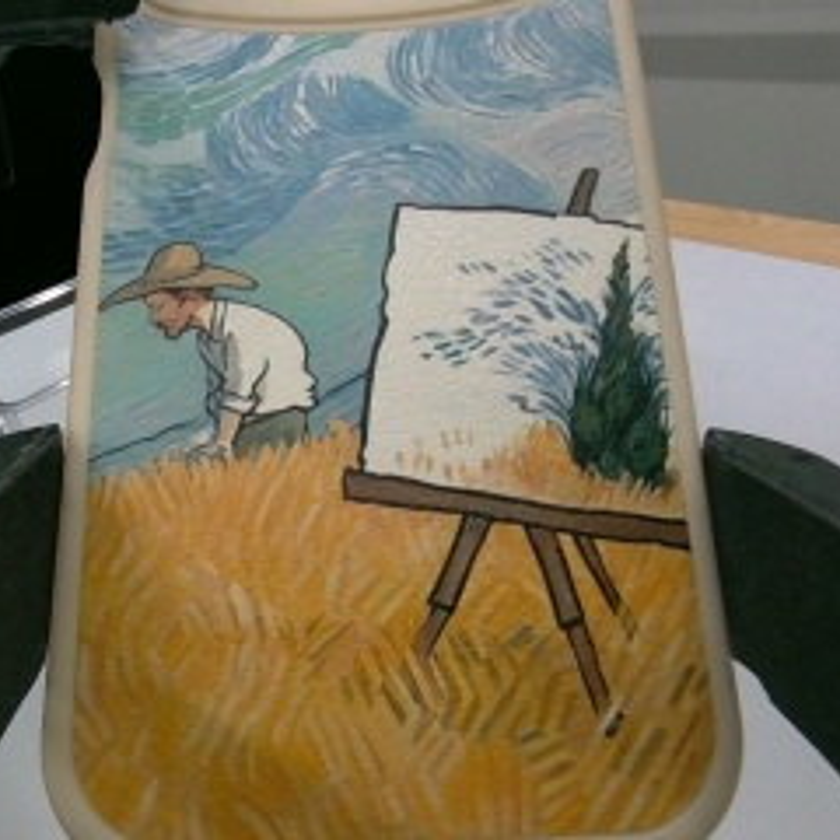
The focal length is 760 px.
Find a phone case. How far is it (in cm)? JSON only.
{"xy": [386, 645], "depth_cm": 7.8}
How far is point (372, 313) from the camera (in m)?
0.088
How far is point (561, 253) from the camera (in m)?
0.088
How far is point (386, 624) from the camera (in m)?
0.079
